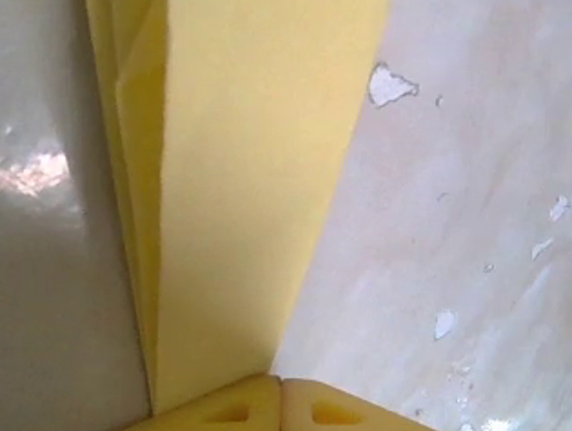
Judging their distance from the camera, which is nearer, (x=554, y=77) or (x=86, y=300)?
(x=86, y=300)

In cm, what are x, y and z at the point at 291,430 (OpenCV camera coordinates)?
(0.1, 2.3, 7.9)

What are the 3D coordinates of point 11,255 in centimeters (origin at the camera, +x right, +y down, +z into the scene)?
(-2.4, 0.3, 6.1)

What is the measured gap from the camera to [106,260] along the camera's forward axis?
0.07 m

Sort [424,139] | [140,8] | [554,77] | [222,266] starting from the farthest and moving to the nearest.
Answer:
1. [554,77]
2. [424,139]
3. [222,266]
4. [140,8]

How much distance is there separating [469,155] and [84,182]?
0.07 metres

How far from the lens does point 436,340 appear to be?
133 mm

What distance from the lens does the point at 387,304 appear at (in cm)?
11.5

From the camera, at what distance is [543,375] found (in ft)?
0.63

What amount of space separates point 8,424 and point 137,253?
0.02m

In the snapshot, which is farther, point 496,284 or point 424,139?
point 496,284

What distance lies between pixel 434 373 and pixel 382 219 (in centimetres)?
4.5

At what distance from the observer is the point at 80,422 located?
7.4cm

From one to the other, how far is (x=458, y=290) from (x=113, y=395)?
0.249ft

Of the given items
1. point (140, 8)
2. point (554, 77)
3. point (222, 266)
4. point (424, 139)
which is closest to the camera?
point (140, 8)

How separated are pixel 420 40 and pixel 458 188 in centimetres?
3.2

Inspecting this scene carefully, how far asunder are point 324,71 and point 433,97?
4.0cm

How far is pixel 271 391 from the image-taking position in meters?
0.09

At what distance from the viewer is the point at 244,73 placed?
0.06 m

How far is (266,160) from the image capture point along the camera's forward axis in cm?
7.0

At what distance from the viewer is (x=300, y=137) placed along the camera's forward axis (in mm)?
72

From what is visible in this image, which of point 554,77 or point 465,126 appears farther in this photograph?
point 554,77

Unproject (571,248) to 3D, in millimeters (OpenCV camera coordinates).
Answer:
(69, 8, 176)
